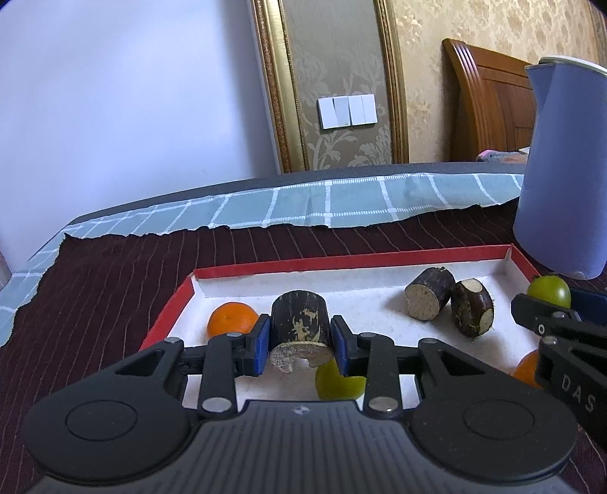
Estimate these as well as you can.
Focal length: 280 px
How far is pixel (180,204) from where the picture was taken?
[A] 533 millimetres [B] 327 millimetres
A
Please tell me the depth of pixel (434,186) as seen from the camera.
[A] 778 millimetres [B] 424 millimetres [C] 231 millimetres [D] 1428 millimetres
B
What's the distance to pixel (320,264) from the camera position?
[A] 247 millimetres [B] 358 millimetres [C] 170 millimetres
A
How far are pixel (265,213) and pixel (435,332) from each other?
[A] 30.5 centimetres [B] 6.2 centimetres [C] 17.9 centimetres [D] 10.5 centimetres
A
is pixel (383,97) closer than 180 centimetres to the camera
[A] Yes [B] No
A
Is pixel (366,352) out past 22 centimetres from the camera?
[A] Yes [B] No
B
